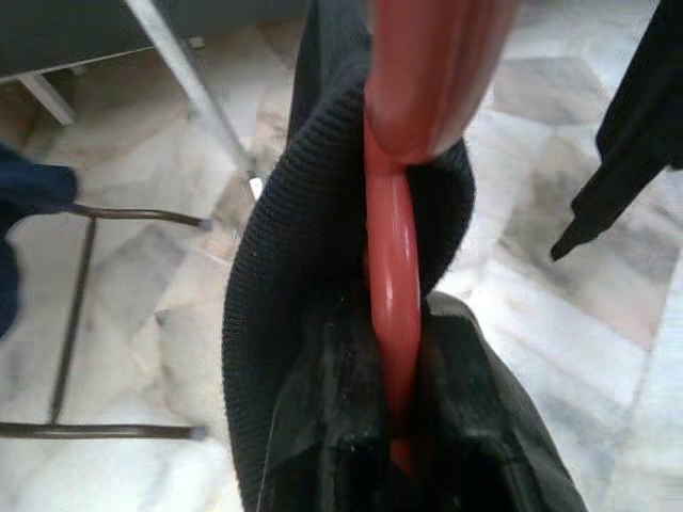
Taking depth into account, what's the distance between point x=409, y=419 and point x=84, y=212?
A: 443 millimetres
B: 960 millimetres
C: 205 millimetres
B: 960 millimetres

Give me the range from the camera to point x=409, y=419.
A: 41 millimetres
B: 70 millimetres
B: 70 millimetres

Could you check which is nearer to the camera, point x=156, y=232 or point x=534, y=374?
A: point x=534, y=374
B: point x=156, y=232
A: point x=534, y=374

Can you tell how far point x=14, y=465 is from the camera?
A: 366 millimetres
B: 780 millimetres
B: 780 millimetres

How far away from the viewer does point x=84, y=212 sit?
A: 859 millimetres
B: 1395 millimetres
A: 859 millimetres

